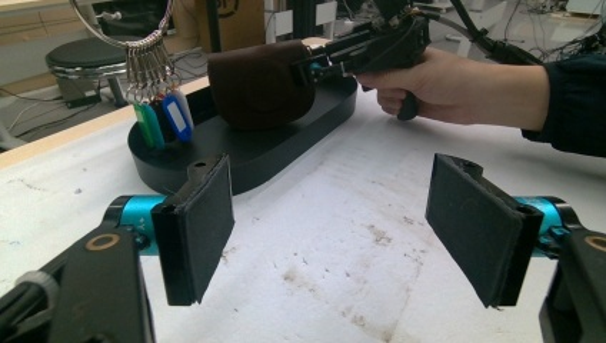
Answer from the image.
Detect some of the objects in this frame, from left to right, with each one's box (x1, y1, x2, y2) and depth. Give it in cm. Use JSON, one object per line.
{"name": "black stool", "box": [46, 36, 139, 107], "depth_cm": 91.8}
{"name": "metal key ring", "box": [70, 0, 173, 49], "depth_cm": 26.6}
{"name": "black oval tray", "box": [127, 77, 357, 194], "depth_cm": 26.4}
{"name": "blue key tag", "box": [162, 93, 192, 141], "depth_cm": 29.3}
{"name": "blue key tag", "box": [170, 89, 194, 130], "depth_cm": 29.9}
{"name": "brown cardboard box", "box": [196, 0, 264, 53], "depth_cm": 242.8}
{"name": "dark brown pouch", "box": [207, 40, 314, 130], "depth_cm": 31.9}

